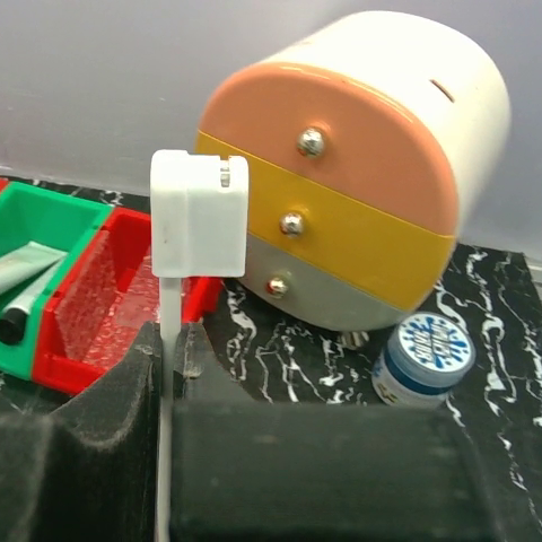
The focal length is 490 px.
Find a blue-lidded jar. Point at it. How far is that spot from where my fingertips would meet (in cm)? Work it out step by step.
Where the fingertips would meet: pixel (172, 334), depth ≈ 14.9 cm
Blue-lidded jar: pixel (425, 361), depth ≈ 38.9 cm
Ahead = object depth - fingertip depth = 38.9 - 14.9 = 24.0 cm
Right of the fingertips ≈ 18.9 cm
Down from the fingertips ≈ 5.1 cm
Distance = sqrt(ahead^2 + right^2 + down^2) = sqrt(24.0^2 + 18.9^2 + 5.1^2) = 31.0 cm
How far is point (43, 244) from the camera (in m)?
0.550
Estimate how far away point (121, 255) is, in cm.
49.7
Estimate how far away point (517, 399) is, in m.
0.446
